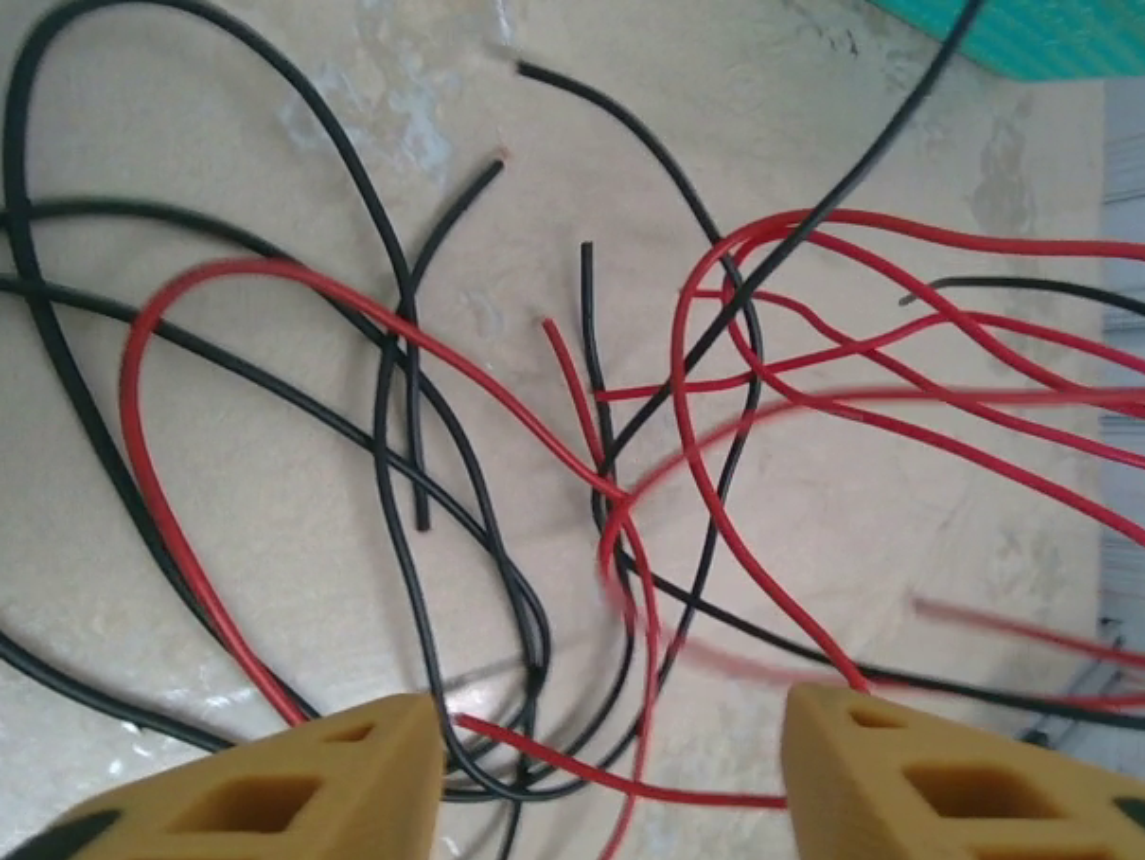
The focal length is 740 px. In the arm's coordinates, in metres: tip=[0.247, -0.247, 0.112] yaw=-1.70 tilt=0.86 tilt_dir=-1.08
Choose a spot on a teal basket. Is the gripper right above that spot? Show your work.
Teal basket: pixel (1028, 38)
Spot straight below the gripper: (305, 602)
Error right in the picture ≈ 0.298 m
Error up in the picture ≈ 0.221 m
Picture right, in the arm's axes = (cos(yaw), sin(yaw)) = (cos(-1.70), sin(-1.70)) = (-0.129, -0.992)
Picture up, in the arm's axes = (-sin(yaw), cos(yaw)) = (0.992, -0.129)
Move = error right × picture right + error up × picture up = 0.298 × (-0.129, -0.992) + 0.221 × (0.992, -0.129) = (0.181, -0.324) m
New position = tip + move = (0.247, -0.247) + (0.181, -0.324) = (0.428, -0.571) m
Distance to move = √(0.181² + (-0.324)²) = 0.371 m
Lined up (within 0.02 m)? 0.371 ≥ 0.02, so no
